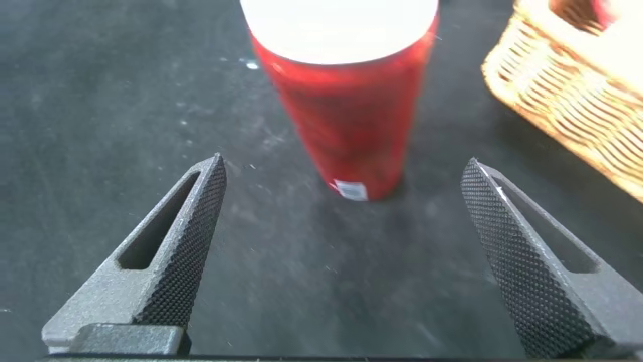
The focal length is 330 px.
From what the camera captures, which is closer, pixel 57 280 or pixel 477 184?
pixel 477 184

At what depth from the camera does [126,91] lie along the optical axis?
28.7 cm

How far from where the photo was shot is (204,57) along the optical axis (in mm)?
281

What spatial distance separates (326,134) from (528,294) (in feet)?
0.258

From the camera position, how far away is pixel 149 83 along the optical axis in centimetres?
28.4

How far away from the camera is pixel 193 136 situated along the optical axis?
0.850 ft

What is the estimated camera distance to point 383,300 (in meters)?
0.197

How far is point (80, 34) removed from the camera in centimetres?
32.1

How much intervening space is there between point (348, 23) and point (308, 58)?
1.4 centimetres

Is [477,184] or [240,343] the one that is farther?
[240,343]

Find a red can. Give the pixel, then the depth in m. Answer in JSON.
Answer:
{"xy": [342, 91], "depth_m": 0.091}

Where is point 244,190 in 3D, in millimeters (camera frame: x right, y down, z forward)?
(-54, 4, 237)

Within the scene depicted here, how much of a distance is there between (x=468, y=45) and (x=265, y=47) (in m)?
0.203

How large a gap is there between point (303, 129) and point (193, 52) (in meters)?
0.211

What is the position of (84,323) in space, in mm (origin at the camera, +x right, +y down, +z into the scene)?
(-48, 28, 66)

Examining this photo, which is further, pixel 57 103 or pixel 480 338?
pixel 57 103

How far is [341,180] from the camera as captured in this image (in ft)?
0.583

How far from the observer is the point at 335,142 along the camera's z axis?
0.409 ft
